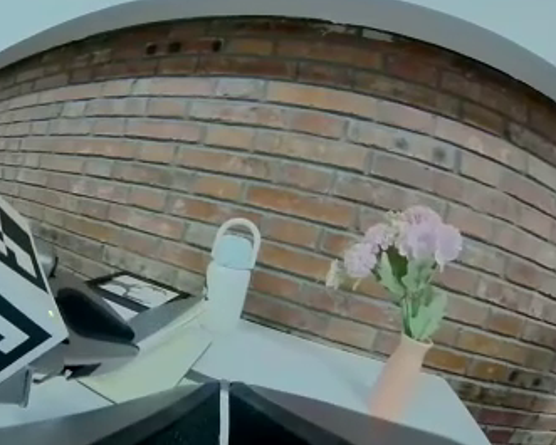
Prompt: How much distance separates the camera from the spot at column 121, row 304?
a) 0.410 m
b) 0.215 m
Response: a) 0.410 m

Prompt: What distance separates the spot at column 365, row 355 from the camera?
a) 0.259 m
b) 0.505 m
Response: b) 0.505 m

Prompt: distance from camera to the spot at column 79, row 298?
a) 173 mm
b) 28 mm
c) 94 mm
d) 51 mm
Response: a) 173 mm

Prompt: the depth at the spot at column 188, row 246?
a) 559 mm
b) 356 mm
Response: a) 559 mm

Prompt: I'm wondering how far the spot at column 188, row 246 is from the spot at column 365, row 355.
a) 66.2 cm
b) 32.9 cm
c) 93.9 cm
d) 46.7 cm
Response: d) 46.7 cm

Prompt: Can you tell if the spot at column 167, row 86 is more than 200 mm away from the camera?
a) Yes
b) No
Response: a) Yes

